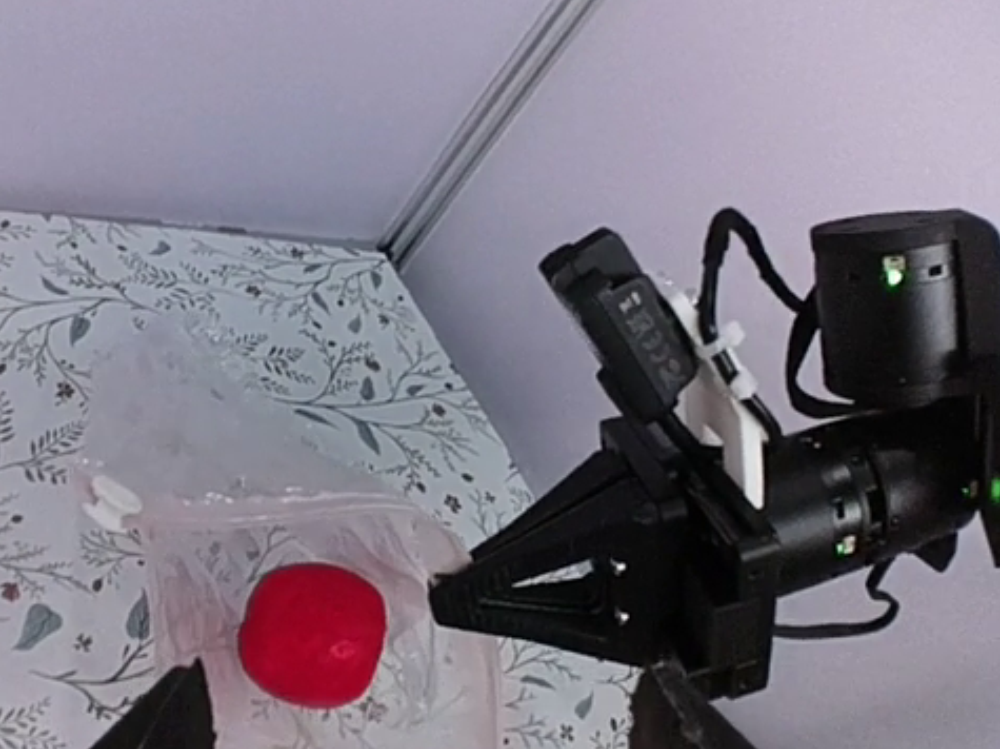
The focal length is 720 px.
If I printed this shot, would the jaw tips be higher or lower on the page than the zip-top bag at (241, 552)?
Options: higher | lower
lower

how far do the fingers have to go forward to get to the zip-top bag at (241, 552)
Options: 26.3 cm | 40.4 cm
26.3 cm

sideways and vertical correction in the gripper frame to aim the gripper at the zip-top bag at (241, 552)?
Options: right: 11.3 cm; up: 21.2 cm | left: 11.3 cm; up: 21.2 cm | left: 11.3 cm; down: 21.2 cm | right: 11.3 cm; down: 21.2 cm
left: 11.3 cm; down: 21.2 cm

